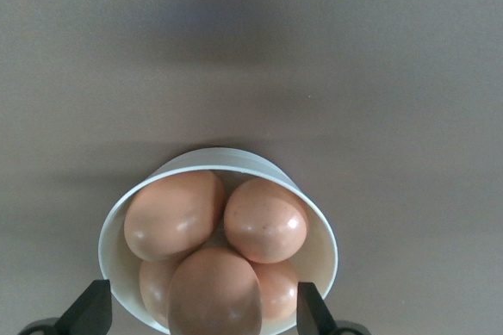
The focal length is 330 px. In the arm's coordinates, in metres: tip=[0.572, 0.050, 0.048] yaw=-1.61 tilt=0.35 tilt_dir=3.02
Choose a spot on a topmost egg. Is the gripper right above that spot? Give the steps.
Topmost egg: at (213, 307)
Spot straight below the gripper: (207, 291)
Gap right in the picture ≈ 0.004 m
Gap up in the picture ≈ 0.013 m (measured parallel to the ground, though from here the point appears below the landing spot)
Picture right, in the arm's axes = (cos(yaw), sin(yaw)) = (cos(-1.61), sin(-1.61)) = (-0.039, -0.999)
Picture up, in the arm's axes = (-sin(yaw), cos(yaw)) = (0.999, -0.039)
Move = gap right × picture right + gap up × picture up = 0.004 × (-0.039, -0.999) + 0.013 × (0.999, -0.039) = (0.013, -0.005) m
New position = tip + move = (0.572, 0.050) + (0.013, -0.005) = (0.585, 0.045) m
Distance to move = √(0.013² + (-0.005)²) = 0.014 m
Lined up (within 0.02 m)? 0.014 < 0.02, so yes
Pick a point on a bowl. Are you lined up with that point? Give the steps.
Bowl: at (323, 246)
Spot straight below the gripper: (207, 291)
Gap right in the picture ≈ 0.058 m
Gap up in the picture ≈ 0.016 m
Picture right, in the arm's axes = (cos(yaw), sin(yaw)) = (cos(-1.61), sin(-1.61)) = (-0.039, -0.999)
Picture up, in the arm's axes = (-sin(yaw), cos(yaw)) = (0.999, -0.039)
Move = gap right × picture right + gap up × picture up = 0.058 × (-0.039, -0.999) + 0.016 × (0.999, -0.039) = (0.014, -0.059) m
New position = tip + move = (0.572, 0.050) + (0.014, -0.059) = (0.586, -0.009) m
Distance to move = √(0.014² + (-0.059)²) = 0.061 m
Lined up (within 0.02 m)? 0.061 ≥ 0.02, so no
